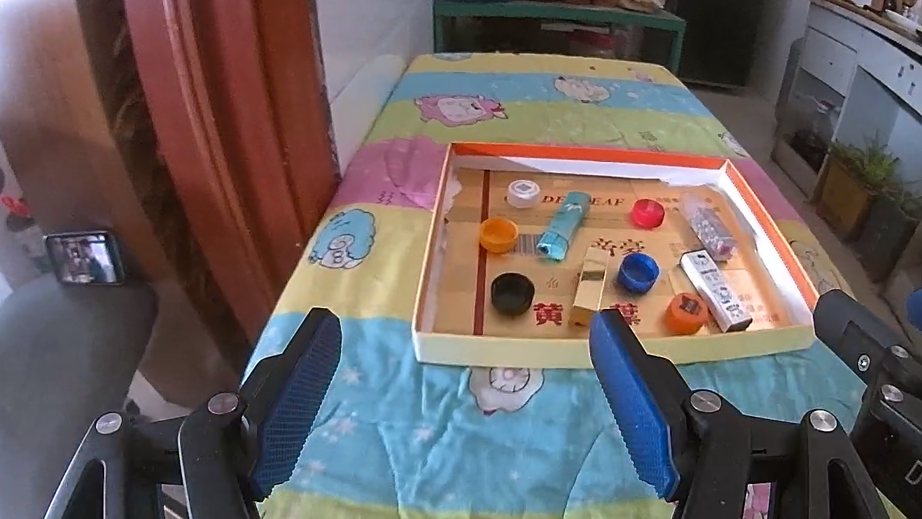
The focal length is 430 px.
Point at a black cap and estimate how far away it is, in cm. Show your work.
Location: (513, 294)
Endpoints: (490, 294), (533, 294)
Size in pixels = 533 − 490 = 43 px
True size ≈ 3.0 cm
Depth = focal length × true size / size in pixels = 430 × 3.0 / 43 = 30.0 cm
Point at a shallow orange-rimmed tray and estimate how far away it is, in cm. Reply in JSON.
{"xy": [774, 294], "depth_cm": 29.2}
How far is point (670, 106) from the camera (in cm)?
60.3
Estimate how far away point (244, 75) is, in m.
0.286
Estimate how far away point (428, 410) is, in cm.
22.9
